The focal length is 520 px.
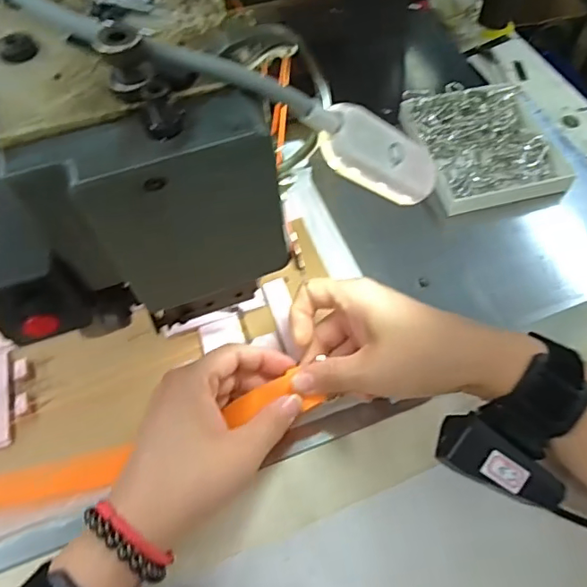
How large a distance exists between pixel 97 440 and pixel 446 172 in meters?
0.368

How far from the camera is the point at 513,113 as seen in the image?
492 mm

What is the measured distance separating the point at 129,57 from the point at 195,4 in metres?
0.070

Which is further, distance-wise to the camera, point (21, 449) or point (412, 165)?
point (21, 449)

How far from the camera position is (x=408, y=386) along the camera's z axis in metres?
0.314

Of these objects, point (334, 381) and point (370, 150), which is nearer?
point (370, 150)

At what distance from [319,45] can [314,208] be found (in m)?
0.298

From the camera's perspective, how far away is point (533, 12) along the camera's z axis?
4.853 feet

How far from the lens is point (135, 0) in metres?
0.221

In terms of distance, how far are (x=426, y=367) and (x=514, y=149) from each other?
11.06 inches

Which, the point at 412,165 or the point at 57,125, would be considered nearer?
the point at 57,125

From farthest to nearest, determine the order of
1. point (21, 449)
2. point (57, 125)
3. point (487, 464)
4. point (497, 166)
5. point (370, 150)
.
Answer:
1. point (497, 166)
2. point (21, 449)
3. point (487, 464)
4. point (370, 150)
5. point (57, 125)

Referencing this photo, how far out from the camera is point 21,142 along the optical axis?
0.652 ft

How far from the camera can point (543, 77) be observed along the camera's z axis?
0.689 meters

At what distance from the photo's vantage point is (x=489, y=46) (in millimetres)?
719

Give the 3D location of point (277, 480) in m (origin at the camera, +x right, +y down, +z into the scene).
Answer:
(-0.009, 0.119, 0.364)

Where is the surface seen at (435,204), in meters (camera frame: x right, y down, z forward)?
(0.132, -0.085, 0.471)

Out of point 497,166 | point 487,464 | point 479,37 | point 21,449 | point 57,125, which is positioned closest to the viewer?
point 57,125

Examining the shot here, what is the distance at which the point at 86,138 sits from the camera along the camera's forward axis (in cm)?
20.0

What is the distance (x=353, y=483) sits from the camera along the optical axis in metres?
0.360

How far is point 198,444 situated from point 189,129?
0.582 ft

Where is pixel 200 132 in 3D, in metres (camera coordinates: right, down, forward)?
(-0.036, -0.064, 0.200)
